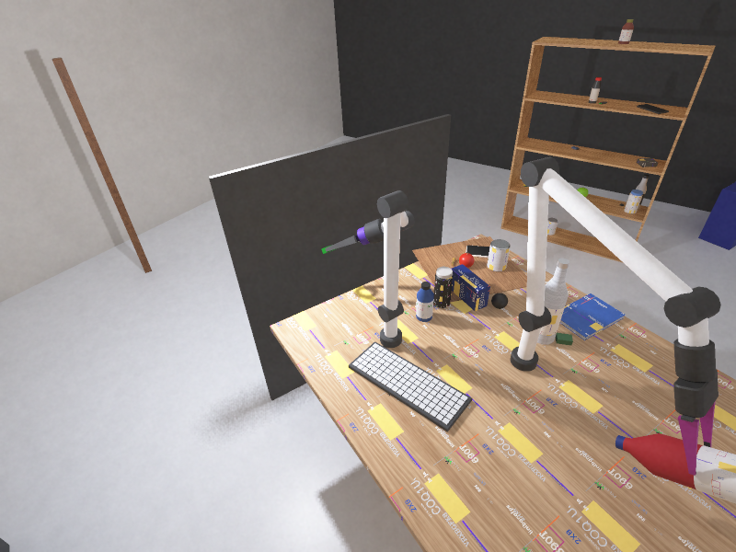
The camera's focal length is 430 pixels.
Of the two, the book @ (589, 316) and the bottle @ (675, 467), which one is farther back? Answer in a sentence.

The book is the farther one.

Looking at this photo, is pixel (556, 304) farther from the camera than the jar @ (442, 287)?

No.

Do you think pixel (560, 189) or pixel (337, 528) is closer to the camera? Tell me briefly.

Going with pixel (560, 189).

quick check: pixel (561, 468) or the box @ (470, 287) closer to cam? Answer in a sentence.

It looks like pixel (561, 468) is nearer.

Please report the distance between the lens and pixel (408, 396). Measure in feet. Tell me briefly.

About 4.0 ft.

how far away is pixel (560, 189) from pixel (561, 468)
Measure in feet. Answer in a sentence.

I'd say 2.2 ft.

